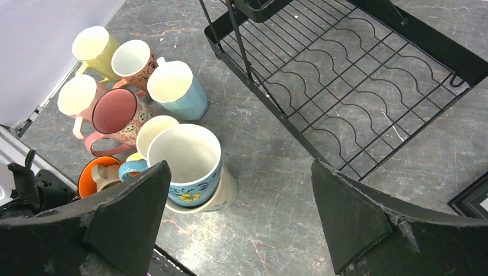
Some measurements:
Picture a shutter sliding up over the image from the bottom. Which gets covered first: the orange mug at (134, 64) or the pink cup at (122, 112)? the pink cup
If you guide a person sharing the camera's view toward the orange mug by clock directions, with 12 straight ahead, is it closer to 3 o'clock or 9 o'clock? 9 o'clock
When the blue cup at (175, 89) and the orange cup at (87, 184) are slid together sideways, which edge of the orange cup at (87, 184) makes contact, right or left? right
